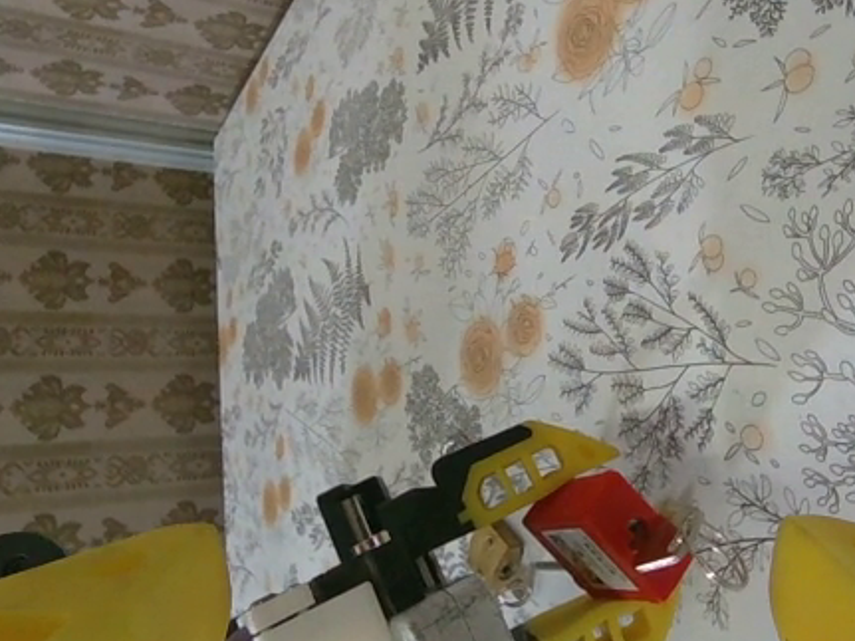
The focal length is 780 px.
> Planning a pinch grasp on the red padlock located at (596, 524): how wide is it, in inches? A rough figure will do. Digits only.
2
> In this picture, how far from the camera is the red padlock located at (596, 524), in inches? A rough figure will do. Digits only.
9
